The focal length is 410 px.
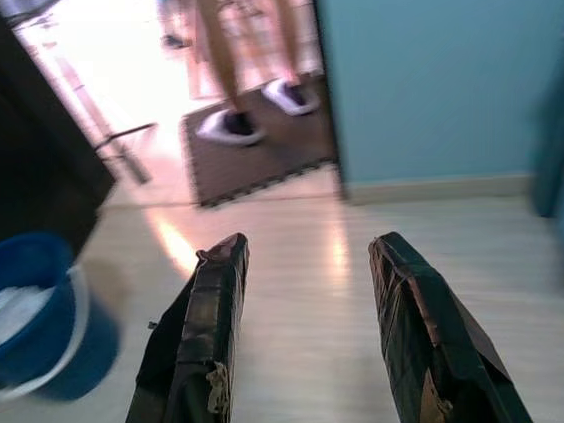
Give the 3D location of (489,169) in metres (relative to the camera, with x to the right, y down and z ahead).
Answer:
(0.469, -0.096, 0.925)

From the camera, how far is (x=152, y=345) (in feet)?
0.223

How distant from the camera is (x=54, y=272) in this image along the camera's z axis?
3.110 feet

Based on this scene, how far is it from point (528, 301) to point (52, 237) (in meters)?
0.996

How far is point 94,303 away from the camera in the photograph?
88.1cm

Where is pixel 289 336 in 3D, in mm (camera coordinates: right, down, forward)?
(15, 261, 855)

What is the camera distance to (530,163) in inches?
34.89

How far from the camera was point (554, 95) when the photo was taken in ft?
2.542

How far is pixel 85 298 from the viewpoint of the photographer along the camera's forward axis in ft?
2.597

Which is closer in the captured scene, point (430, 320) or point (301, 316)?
point (430, 320)

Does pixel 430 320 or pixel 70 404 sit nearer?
pixel 430 320

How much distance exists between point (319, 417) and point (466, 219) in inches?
21.08

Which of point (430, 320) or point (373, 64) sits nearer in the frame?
point (430, 320)

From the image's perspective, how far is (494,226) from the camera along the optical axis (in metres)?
0.909

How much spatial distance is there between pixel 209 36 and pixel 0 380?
37.77 inches

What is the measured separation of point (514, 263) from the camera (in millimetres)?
846

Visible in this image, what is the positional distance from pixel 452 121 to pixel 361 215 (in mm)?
309

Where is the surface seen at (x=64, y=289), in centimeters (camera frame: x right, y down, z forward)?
(-41.1, 14.7, 75.4)

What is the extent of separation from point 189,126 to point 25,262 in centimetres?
77.7

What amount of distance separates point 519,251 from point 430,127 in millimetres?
318

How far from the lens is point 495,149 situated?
0.886 m
